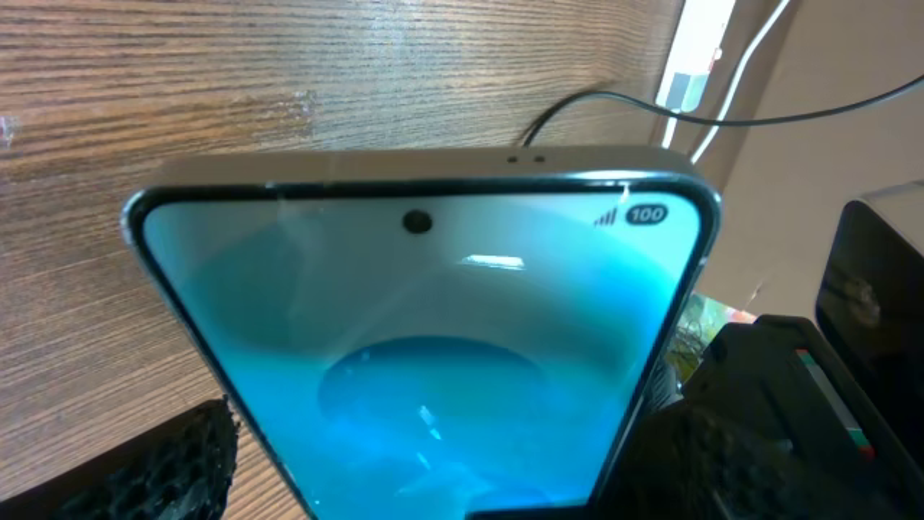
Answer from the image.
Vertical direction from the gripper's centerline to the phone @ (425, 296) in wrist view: up
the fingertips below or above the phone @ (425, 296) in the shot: below
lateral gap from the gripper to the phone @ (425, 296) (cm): 0.4 left
